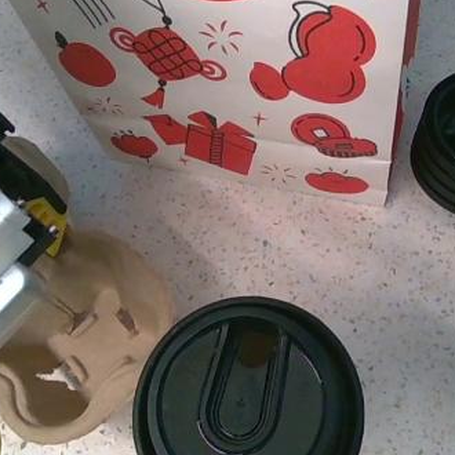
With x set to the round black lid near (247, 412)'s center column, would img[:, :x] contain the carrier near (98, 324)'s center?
Yes.

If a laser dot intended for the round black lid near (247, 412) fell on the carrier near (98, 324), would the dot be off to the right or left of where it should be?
Left.

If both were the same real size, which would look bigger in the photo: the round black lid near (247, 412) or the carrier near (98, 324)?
The round black lid.

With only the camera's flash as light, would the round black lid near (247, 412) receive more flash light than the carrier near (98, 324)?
Yes.

